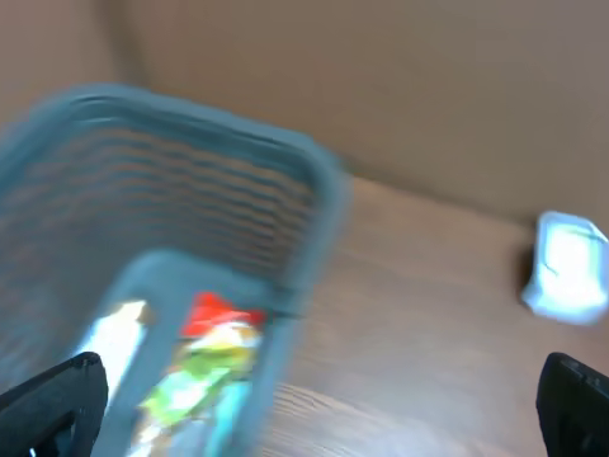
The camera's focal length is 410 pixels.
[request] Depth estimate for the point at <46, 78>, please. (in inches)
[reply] The camera's distance to the point at <46, 78> comes out to 23.8 in.
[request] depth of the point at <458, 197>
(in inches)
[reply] Relative to the camera, the point at <458, 197> sits at a depth of 28.2 in.
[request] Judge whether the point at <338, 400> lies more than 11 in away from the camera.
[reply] Yes.
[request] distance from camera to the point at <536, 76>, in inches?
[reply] The depth of the point at <536, 76> is 20.4 in.
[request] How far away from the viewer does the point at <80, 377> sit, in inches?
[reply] From the lens, the point at <80, 377> is about 3.4 in away.
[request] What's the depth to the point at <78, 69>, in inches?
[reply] The depth of the point at <78, 69> is 25.7 in.
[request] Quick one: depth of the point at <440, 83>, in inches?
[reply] The camera is separated from the point at <440, 83> by 22.5 in.
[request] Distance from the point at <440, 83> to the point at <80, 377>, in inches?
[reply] The distance separating the point at <80, 377> and the point at <440, 83> is roughly 23.2 in.
